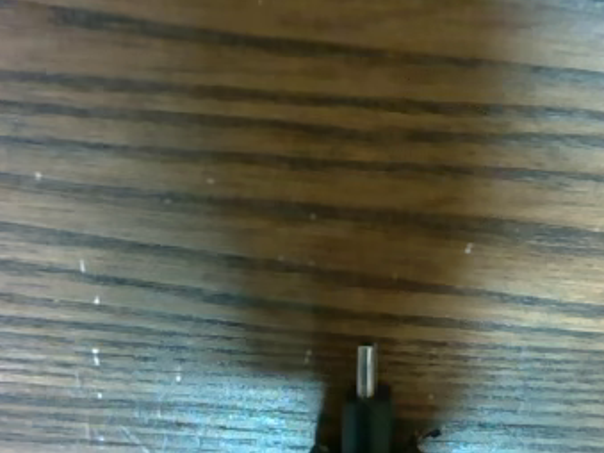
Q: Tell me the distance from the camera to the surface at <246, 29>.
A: 7.3 centimeters
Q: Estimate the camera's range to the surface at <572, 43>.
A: 6.8 centimeters
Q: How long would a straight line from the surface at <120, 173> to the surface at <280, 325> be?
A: 3.1 centimeters
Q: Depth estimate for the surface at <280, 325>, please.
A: 8.7 centimeters
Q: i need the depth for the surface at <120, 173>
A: 8.2 centimeters
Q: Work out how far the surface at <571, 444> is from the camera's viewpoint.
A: 8.8 centimeters
